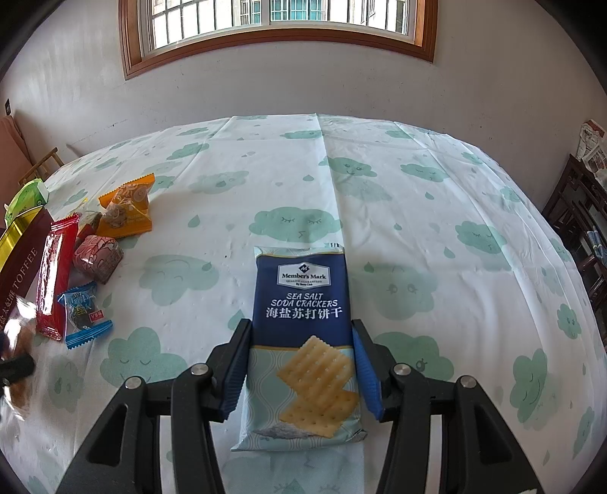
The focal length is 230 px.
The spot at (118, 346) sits 4 inches from the camera.
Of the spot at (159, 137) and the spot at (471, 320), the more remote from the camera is the spot at (159, 137).
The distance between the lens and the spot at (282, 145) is 11 inches.
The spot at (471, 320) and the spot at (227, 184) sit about 10 inches from each other.
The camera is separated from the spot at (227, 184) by 9 inches.
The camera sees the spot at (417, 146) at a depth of 13 inches.
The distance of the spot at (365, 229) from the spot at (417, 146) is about 10 inches.
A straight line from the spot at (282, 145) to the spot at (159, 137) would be 12 inches long.
